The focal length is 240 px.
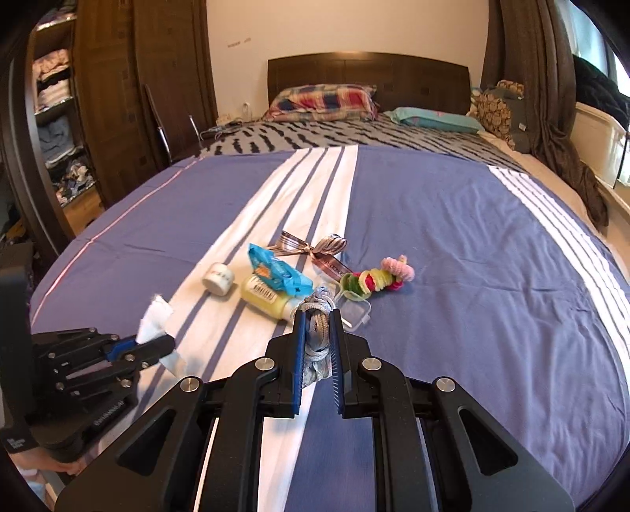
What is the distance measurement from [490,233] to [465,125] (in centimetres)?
115.2

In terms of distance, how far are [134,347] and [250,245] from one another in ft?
0.58

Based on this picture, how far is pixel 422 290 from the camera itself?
0.813 feet

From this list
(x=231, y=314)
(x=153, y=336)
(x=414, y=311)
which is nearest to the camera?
(x=153, y=336)

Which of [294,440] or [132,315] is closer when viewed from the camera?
[294,440]

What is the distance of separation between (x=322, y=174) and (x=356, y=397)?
533mm

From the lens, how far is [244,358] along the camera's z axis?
8.03 inches

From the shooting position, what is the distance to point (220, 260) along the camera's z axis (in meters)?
0.32

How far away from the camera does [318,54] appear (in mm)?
1261

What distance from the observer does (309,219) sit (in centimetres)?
38.3

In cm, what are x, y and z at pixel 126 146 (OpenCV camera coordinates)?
(-114.7, -68.5, 101.9)

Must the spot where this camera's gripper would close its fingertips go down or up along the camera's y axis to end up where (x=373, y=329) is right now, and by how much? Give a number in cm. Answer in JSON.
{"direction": "down", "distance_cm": 3.0}

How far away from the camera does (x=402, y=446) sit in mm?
39

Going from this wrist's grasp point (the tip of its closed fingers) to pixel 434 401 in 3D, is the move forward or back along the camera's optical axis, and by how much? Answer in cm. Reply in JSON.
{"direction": "back", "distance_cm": 7.5}

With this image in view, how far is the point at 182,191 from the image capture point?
556 millimetres

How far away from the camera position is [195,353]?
0.21 metres

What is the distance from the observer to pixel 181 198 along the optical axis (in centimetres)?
52.0

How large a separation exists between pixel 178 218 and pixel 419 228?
1.474ft

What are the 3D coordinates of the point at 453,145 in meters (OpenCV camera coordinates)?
(0.601, -0.491, 0.840)

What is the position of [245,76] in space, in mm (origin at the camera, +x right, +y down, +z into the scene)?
(-558, -1468, 1487)

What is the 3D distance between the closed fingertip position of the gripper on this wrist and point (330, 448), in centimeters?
10.0

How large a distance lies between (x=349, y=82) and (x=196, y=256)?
1635mm

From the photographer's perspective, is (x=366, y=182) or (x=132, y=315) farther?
(x=366, y=182)

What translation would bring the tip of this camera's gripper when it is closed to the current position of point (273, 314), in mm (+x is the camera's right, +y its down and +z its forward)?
(-41, 17, 101)

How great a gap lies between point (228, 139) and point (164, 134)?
57.6 centimetres

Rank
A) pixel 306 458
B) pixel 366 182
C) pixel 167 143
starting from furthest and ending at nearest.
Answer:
pixel 167 143 > pixel 366 182 > pixel 306 458

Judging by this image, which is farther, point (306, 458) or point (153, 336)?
point (153, 336)
